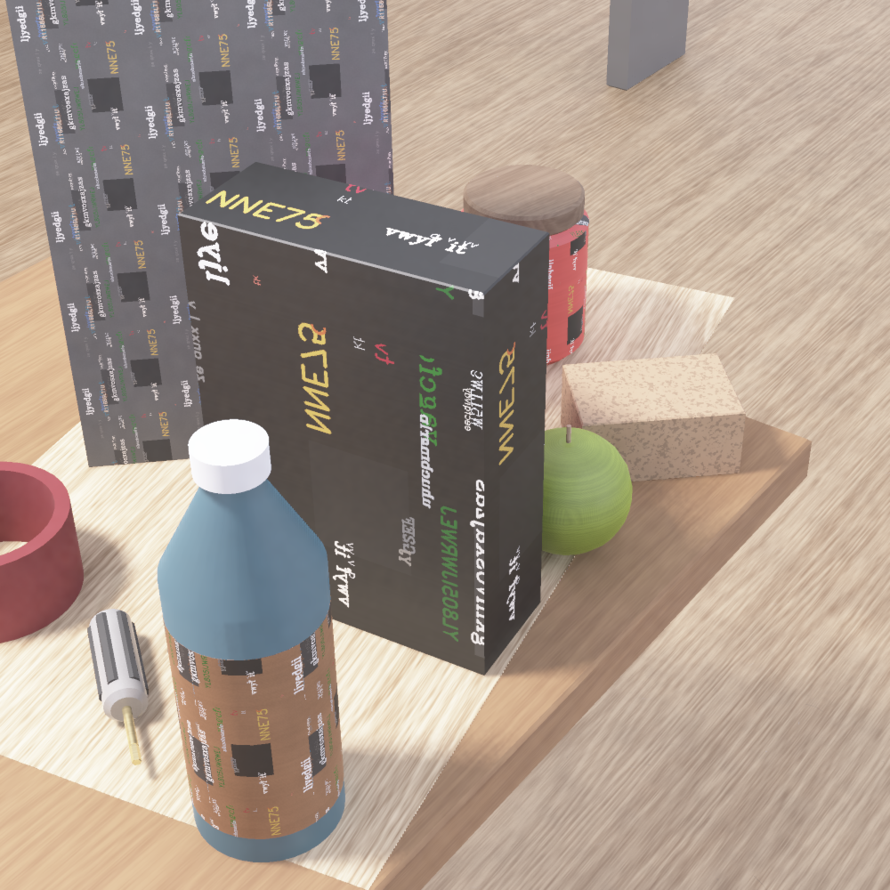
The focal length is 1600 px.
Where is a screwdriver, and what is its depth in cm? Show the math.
Location: (119, 671)
Endpoints: (98, 692), (146, 682)
Size in pixels = √((146 - 98)² + (692 - 682)²) = 49 px
Real size ≈ 2.3 cm
Depth = focal length × real size / size in pixels = 1600 × 2.3 / 49 = 75.1 cm
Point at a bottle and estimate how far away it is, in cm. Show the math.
Location: (252, 655)
Endpoints: (167, 647), (332, 634)
Size in pixels = √((332 - 167)² + (647 - 634)²) = 166 px
Real size ≈ 6.6 cm
Depth = focal length × real size / size in pixels = 1600 × 6.6 / 166 = 63.6 cm
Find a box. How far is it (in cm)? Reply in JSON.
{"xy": [385, 392], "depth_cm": 71.4}
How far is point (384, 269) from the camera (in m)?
0.677
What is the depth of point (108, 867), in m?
0.689
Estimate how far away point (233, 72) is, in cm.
80.1
